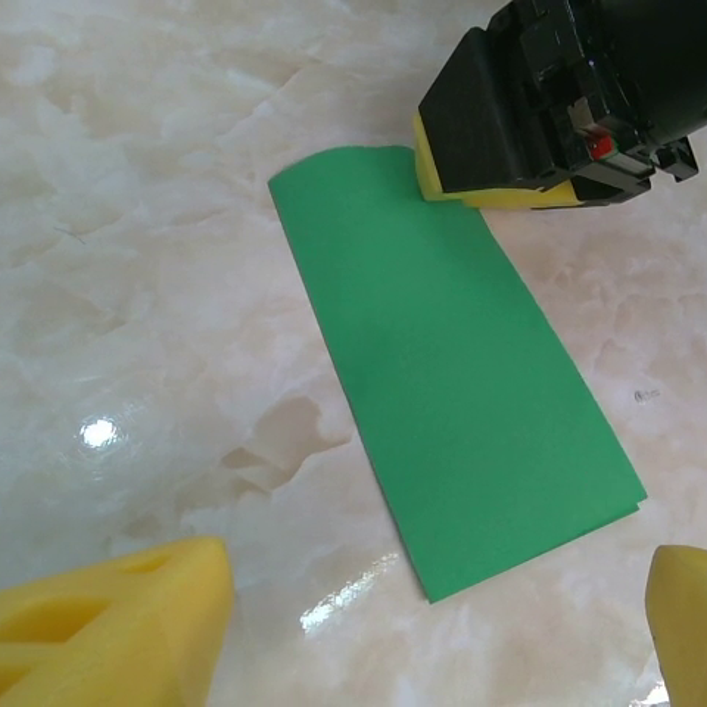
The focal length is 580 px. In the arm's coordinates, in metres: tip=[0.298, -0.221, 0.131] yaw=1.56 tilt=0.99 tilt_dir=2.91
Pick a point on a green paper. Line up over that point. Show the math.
Green paper: pixel (500, 463)
Where the gripper would land: (330, 620)
Error right in the picture ~ 0.061 m
Error up in the picture ~ 0.059 m
Picture right, in the arm's axes = (cos(yaw), sin(yaw)) = (cos(1.56), sin(1.56)) = (0.011, 1.000)
Picture up, in the arm's axes = (-sin(yaw), cos(yaw)) = (-1.000, 0.011)
Move = error right * picture right + error up * picture up = 0.061 * (0.011, 1.000) + 0.059 * (-1.000, 0.011) = (-0.058, 0.062) m
Goal = tip + move = (0.298, -0.221) + (-0.058, 0.062) = (0.240, -0.159) m
Distance to move = sqrt((-0.058)**2 + 0.062**2) = 0.085 m
Already lined up (within 0.02 m)? 0.085 >= 0.02, so no
